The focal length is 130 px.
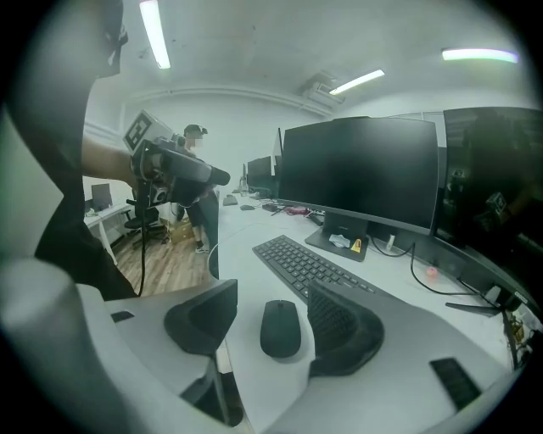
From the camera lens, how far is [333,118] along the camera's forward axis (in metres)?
2.80

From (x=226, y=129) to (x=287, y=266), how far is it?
9.919 feet

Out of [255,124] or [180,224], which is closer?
[180,224]

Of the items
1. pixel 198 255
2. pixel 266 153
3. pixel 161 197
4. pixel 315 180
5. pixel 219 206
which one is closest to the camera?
pixel 161 197

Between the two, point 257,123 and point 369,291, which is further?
point 257,123

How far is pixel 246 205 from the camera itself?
3.138ft

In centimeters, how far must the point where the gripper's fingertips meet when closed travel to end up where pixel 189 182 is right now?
21.2

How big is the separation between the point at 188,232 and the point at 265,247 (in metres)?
2.15

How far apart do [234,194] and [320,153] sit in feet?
5.19

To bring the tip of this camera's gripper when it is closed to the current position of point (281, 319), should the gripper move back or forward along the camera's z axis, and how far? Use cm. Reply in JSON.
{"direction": "forward", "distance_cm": 6.5}

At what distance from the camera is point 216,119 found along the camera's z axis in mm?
2196

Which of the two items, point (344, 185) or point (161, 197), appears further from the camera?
point (344, 185)

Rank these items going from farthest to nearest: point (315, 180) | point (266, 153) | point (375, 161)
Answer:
point (266, 153), point (315, 180), point (375, 161)

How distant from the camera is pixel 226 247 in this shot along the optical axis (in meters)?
0.43

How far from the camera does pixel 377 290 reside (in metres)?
0.20

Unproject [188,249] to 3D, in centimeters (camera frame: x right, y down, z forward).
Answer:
(-124.9, 47.7, 169.6)

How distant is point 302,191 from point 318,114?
156.69 inches

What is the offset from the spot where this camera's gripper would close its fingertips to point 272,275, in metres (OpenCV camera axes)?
(0.008, 0.091, 0.196)

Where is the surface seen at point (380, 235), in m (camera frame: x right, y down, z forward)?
(0.434, 0.070, 0.423)

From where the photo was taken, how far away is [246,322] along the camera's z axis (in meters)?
0.19

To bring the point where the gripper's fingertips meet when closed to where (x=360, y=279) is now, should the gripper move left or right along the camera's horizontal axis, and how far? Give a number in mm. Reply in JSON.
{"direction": "right", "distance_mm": 206}

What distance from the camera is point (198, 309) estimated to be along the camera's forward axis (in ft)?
0.20

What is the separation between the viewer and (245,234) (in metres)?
0.54

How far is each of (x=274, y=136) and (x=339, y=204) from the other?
3022 mm

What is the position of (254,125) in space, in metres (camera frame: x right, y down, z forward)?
(-0.410, -2.098, 2.509)

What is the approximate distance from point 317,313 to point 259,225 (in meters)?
0.55

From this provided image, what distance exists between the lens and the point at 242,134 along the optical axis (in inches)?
97.42
